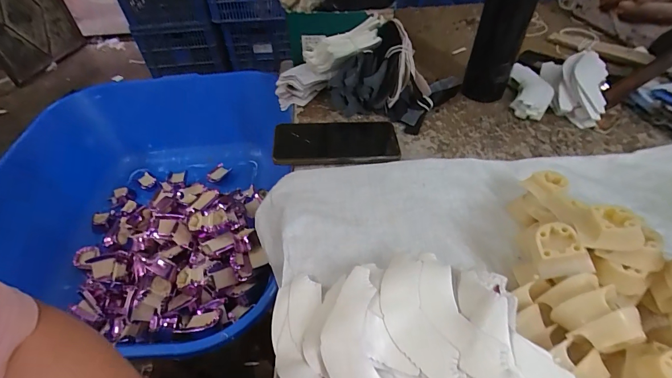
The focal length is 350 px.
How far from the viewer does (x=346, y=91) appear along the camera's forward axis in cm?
50.0

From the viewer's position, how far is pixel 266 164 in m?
0.81

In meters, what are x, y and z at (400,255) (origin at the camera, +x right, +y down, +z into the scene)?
(0.058, 0.060, 0.316)

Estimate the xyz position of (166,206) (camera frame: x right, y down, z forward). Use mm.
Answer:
(-288, 29, 592)

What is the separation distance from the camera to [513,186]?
412mm

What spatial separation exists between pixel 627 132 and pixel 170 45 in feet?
5.99

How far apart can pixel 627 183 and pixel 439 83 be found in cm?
27.7

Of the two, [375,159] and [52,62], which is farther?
[52,62]

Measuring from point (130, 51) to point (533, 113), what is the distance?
2.20 meters

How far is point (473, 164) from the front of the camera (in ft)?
1.42

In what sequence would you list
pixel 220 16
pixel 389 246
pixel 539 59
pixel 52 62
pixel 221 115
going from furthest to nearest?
1. pixel 52 62
2. pixel 220 16
3. pixel 221 115
4. pixel 539 59
5. pixel 389 246

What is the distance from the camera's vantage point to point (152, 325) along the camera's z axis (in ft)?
1.48

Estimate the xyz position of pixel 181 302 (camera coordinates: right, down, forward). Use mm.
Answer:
(-211, 154, 478)

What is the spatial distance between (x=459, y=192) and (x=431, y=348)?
0.20m

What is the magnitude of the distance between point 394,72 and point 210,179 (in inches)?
18.31

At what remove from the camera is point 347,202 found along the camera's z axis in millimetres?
388

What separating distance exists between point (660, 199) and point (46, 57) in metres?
2.59

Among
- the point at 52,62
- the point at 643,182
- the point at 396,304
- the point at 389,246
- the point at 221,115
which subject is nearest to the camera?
the point at 396,304

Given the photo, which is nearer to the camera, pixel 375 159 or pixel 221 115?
pixel 375 159

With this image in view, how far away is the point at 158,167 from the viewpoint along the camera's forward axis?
0.81 m

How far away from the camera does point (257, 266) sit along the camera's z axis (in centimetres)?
46.7

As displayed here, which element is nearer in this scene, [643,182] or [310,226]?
[310,226]

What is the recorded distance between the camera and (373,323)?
0.869 ft
